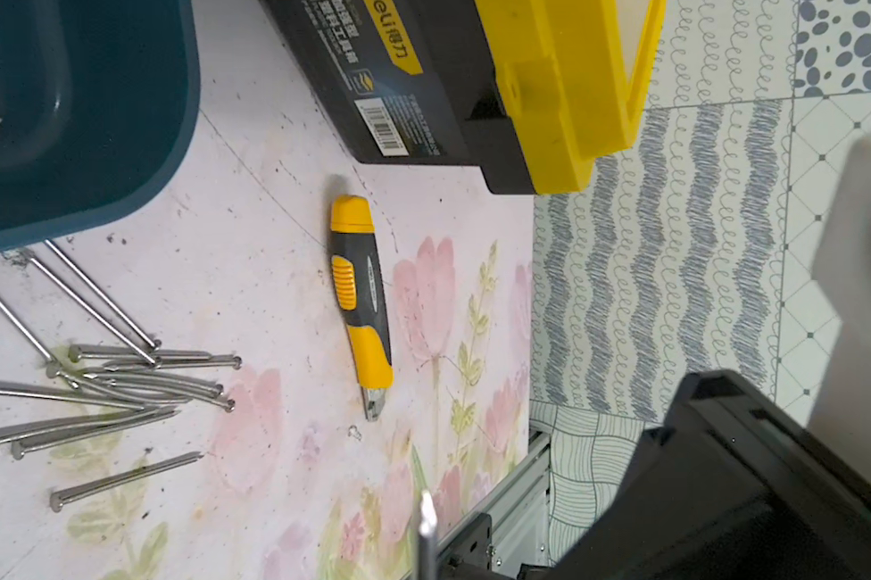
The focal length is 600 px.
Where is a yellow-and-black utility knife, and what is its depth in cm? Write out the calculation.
Position in the image: (357, 277)
Edge pixels: (344, 195), (379, 415)
Span in the image = √((379 − 344)² + (415 − 195)²) = 223 px
Physical span ≈ 15.6 cm
Depth = focal length × physical span / span in the image = 600 × 15.6 / 223 = 42.0 cm
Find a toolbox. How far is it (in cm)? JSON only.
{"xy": [470, 42], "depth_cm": 28.5}
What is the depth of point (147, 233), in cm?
27.7
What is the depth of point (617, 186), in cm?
74.1
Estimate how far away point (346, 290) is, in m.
0.387
